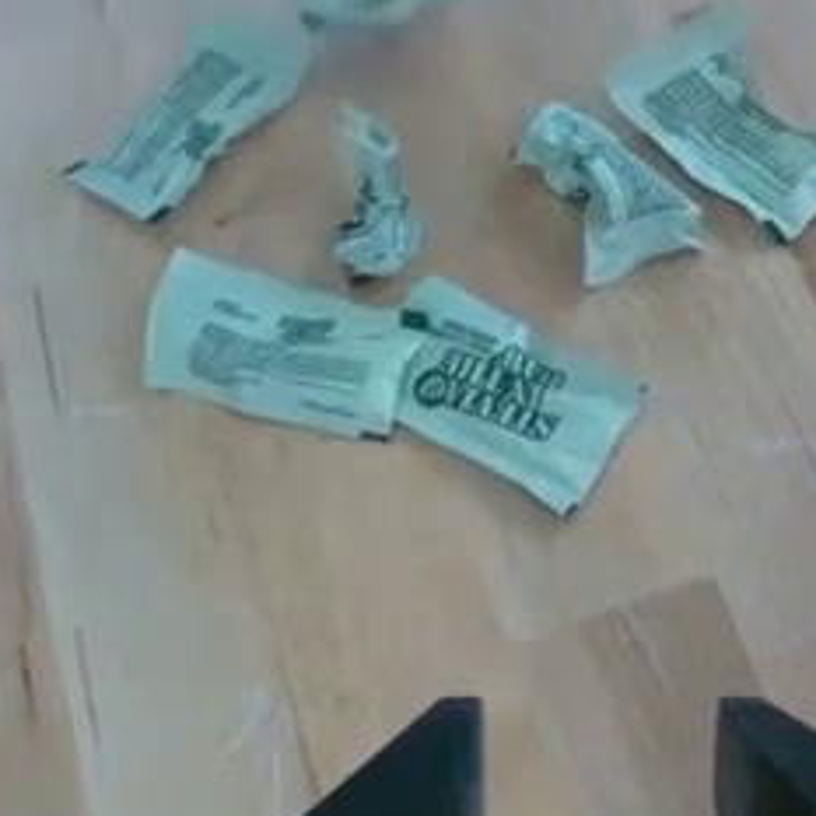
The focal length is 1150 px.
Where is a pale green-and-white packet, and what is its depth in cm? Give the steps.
Location: (278, 348)
Edges: (259, 413), (297, 289)
Apparent size = √((297 - 259)² + (413 - 289)²) = 130 px
Real size ≈ 3.0 cm
Depth = focal length × real size / apparent size = 1150 × 3.0 / 130 = 26.5 cm
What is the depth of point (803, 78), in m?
0.263
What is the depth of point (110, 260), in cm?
27.0
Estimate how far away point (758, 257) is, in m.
0.249
